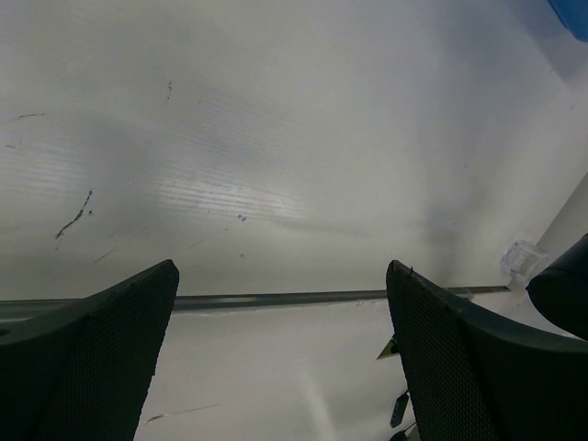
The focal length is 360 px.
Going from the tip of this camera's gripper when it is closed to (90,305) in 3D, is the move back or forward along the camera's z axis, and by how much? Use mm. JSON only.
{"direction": "back", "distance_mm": 55}

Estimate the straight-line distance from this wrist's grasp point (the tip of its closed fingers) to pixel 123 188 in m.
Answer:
0.151

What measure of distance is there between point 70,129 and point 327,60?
18.5cm

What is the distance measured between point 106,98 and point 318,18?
0.154m

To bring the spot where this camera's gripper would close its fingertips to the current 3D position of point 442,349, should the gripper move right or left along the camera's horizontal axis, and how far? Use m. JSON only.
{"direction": "right", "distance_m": 0.044}

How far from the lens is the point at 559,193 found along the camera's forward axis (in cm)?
67.0

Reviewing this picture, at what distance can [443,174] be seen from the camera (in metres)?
0.436

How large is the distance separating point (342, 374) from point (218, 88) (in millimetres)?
470

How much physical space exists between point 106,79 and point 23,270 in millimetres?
138

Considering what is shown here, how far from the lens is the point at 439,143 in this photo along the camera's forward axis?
1.320ft

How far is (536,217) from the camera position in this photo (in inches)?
26.30

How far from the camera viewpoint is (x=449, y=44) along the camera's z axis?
33.6 cm

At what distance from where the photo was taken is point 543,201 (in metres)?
0.648

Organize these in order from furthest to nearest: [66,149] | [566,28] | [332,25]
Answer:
[566,28]
[332,25]
[66,149]

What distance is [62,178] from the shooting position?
8.72 inches

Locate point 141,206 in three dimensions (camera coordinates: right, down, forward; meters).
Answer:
(-0.109, -0.013, 0.258)

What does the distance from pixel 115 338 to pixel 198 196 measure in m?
0.190

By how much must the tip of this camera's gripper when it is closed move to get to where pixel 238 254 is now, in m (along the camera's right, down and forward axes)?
(-0.045, 0.011, 0.180)

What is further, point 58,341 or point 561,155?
point 561,155

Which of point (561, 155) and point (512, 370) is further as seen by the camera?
point (561, 155)

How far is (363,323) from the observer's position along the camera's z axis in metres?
0.509

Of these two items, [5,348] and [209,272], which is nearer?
[5,348]

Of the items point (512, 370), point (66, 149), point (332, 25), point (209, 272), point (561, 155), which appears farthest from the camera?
point (561, 155)

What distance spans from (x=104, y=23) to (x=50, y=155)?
0.082m

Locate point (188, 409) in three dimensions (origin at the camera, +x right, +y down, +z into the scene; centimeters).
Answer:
(-11.8, 20.7, 40.0)

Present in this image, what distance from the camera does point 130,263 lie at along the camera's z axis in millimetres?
276

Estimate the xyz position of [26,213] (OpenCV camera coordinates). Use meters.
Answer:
(-0.166, -0.006, 0.221)
